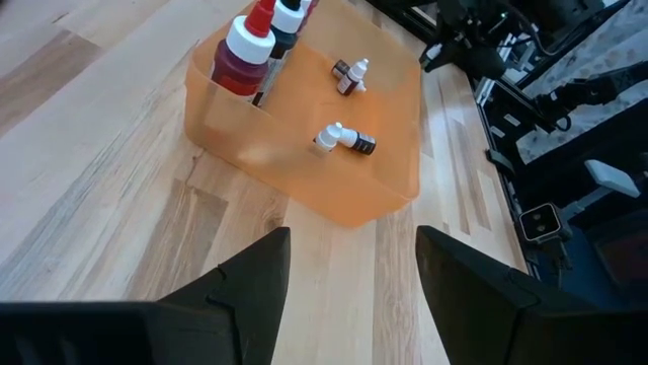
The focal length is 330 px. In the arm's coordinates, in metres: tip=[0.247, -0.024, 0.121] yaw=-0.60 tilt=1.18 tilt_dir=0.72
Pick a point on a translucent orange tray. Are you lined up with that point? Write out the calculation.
Translucent orange tray: pixel (351, 186)
Going straight down, the gripper lands at: (231, 347)
Offset right in the image ≈ 0.048 m
Offset up in the image ≈ 0.103 m
Image right, in the arm's axes = (cos(yaw), sin(yaw)) = (cos(-0.60), sin(-0.60)) = (0.825, -0.565)
Image up, in the arm's axes = (-sin(yaw), cos(yaw)) = (0.565, 0.825)
Move = offset right × image right + offset up × image up = 0.048 × (0.825, -0.565) + 0.103 × (0.565, 0.825) = (0.098, 0.058) m
Target = tip + move = (0.247, -0.024) + (0.098, 0.058) = (0.345, 0.034) m
Distance to move = √(0.098² + 0.058²) = 0.114 m
Lined up (within 0.02 m)? 0.114 ≥ 0.02, so no
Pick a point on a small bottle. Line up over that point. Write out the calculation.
Small bottle: pixel (351, 79)
Going straight down, the gripper lands at: (231, 347)
Offset right in the image ≈ 0.068 m
Offset up in the image ≈ 0.292 m
Image right, in the arm's axes = (cos(yaw), sin(yaw)) = (cos(-0.60), sin(-0.60)) = (0.825, -0.565)
Image up, in the arm's axes = (-sin(yaw), cos(yaw)) = (0.565, 0.825)
Move = offset right × image right + offset up × image up = 0.068 × (0.825, -0.565) + 0.292 × (0.565, 0.825) = (0.221, 0.202) m
Target = tip + move = (0.247, -0.024) + (0.221, 0.202) = (0.468, 0.178) m
Distance to move = √(0.221² + 0.202²) = 0.299 m
Lined up already (within 0.02 m)? 0.299 ≥ 0.02, so no
